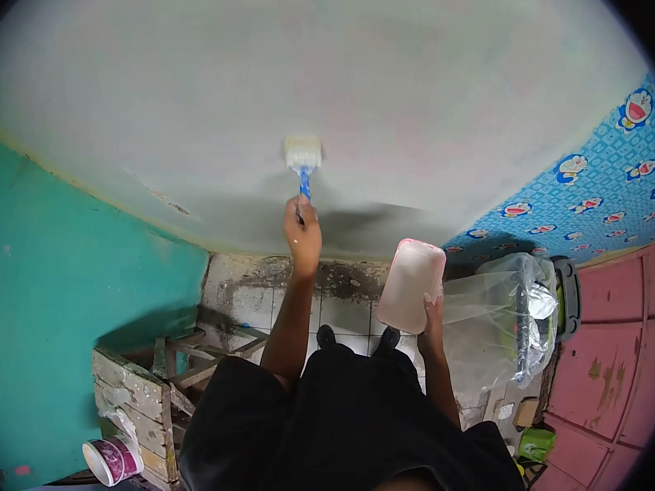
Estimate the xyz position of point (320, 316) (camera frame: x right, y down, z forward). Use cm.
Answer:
(-3.7, 43.1, 149.5)

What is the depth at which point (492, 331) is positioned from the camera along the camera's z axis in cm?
63.8

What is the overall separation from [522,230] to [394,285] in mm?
615

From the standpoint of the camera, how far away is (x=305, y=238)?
1.434ft

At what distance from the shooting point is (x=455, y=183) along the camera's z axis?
52.5 centimetres

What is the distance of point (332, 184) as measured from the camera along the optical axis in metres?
0.596

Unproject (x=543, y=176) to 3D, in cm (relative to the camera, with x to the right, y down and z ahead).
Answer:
(48.5, -15.9, 39.1)

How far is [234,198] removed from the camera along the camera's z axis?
0.703 metres

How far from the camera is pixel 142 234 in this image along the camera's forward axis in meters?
0.955

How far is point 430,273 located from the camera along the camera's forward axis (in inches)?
21.79

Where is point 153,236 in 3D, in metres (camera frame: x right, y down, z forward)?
(-0.870, -0.055, 1.047)

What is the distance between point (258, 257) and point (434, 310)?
1325mm

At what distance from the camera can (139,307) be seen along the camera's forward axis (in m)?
0.979

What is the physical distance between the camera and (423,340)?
0.462 m
